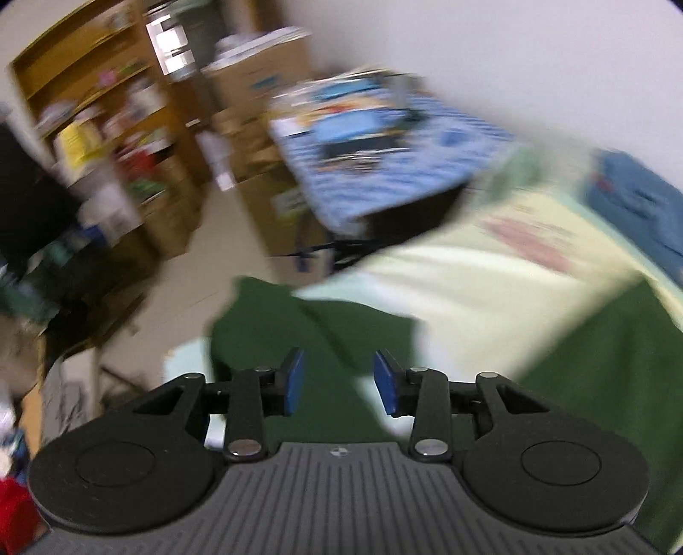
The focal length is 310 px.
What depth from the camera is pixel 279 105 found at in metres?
0.943

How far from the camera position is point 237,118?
3.518ft

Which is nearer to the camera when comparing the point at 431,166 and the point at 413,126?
the point at 431,166

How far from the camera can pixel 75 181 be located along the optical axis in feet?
3.784

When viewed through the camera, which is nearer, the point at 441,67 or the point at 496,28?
the point at 496,28

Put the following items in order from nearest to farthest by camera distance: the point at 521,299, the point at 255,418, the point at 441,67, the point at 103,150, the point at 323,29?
1. the point at 255,418
2. the point at 521,299
3. the point at 441,67
4. the point at 323,29
5. the point at 103,150

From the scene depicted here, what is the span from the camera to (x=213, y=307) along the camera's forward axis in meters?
1.496

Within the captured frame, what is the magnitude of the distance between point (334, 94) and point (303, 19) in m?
0.800

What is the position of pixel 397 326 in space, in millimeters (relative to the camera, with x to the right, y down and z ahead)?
(56, 47, 297)

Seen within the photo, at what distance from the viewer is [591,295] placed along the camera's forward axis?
0.869ft

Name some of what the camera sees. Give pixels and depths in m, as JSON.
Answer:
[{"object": "blue patterned table", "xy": [384, 158], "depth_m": 0.568}]

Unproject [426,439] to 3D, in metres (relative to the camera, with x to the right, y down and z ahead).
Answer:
(0.018, 0.034, 0.058)

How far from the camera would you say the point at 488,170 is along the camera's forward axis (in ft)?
1.722

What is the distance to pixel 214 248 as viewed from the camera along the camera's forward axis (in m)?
1.818

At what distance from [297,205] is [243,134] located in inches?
16.90

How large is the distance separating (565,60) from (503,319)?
1.786 feet

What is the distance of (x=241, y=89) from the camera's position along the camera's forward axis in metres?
0.994

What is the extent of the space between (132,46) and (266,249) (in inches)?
72.66
